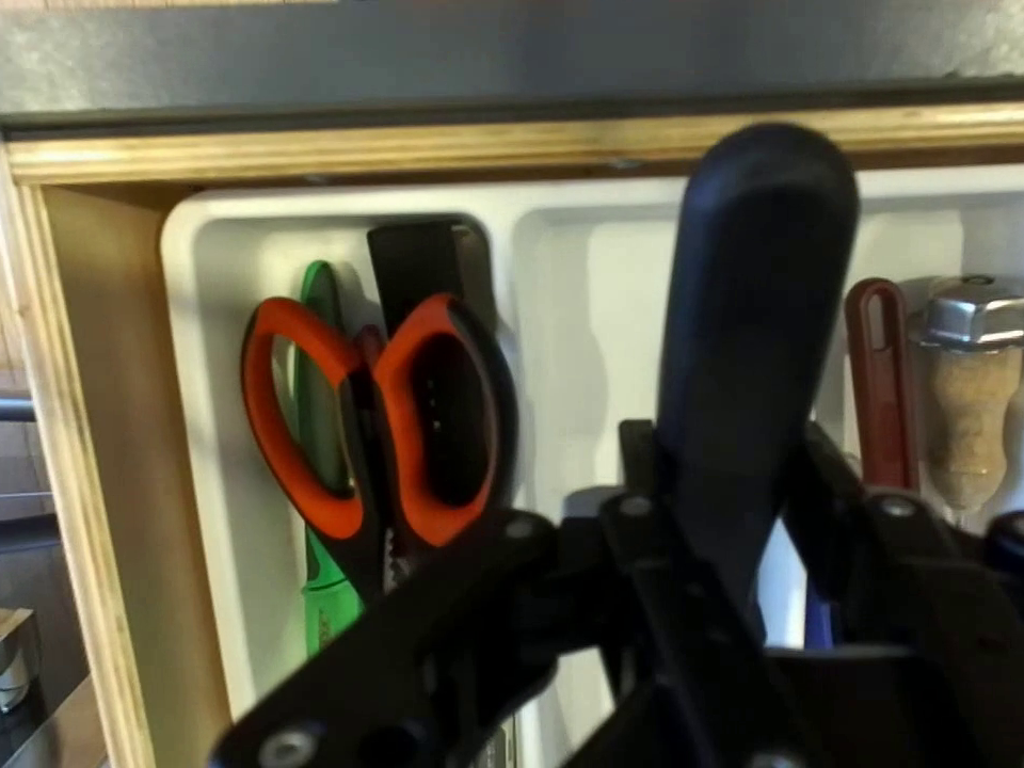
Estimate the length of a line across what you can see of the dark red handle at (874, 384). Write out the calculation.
True size ≈ 1.8 cm
Opposite edges: (852, 387), (906, 382)
Apparent size = √((906 − 852)² + (387 − 382)²) = 54 px
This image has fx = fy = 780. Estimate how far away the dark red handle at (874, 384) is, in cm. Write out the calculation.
Depth = focal length × true size / apparent size = 780 × 1.8 / 54 = 26.0 cm
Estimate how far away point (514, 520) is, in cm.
11.9
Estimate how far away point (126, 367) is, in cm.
21.3
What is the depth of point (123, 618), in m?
0.209
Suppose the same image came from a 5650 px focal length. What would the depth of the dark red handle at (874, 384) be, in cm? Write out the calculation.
Depth = focal length × true size / apparent size = 5650 × 1.8 / 54 = 188.3 cm
